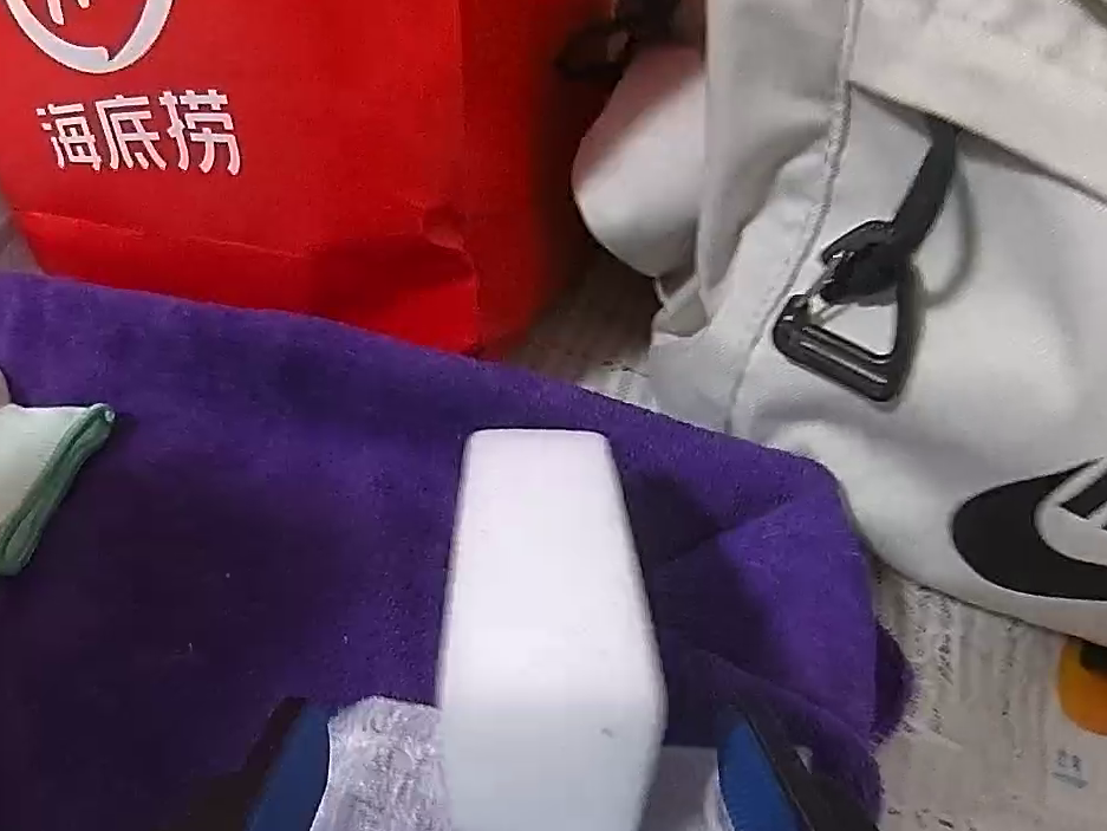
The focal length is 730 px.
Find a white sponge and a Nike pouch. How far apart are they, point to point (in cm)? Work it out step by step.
White sponge: at (552, 694), depth ≈ 9.7 cm
Nike pouch: at (978, 235), depth ≈ 12.2 cm
Difference in the image plane ≈ 12.3 cm
Depth difference = 12.2 − 9.7 = 2.5 cm
Total distance = √(difference in the image plane² + depth difference²) = √(12.3² + 2.5²) = 12.6 cm
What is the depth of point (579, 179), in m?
0.18
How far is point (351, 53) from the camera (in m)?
0.14
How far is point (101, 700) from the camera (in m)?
0.17
